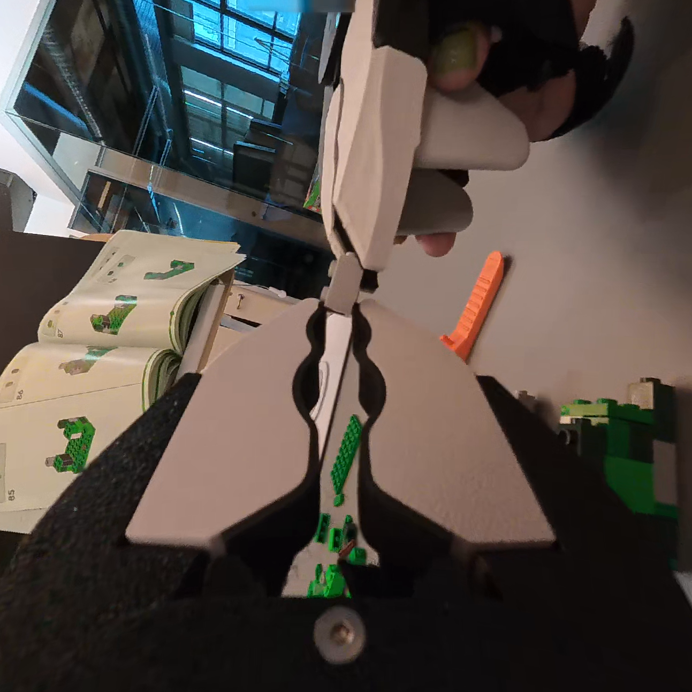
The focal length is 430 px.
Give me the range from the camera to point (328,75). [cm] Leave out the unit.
17.4
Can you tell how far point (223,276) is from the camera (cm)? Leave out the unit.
54.0
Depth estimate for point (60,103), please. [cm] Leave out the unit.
375.6
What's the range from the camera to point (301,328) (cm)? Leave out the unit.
11.1
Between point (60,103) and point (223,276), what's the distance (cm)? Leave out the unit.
455.5
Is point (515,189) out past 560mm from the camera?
No
